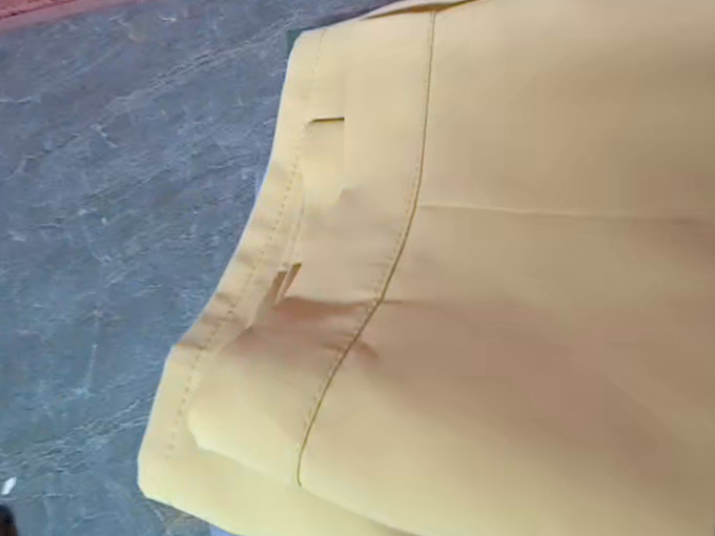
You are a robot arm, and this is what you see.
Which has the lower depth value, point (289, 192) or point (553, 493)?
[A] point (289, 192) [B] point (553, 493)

B

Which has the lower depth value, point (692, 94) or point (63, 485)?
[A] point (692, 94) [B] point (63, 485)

A

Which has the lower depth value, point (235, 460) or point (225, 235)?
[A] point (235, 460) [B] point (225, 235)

A

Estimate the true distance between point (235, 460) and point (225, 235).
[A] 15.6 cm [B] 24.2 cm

A

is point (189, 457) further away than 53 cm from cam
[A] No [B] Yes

A

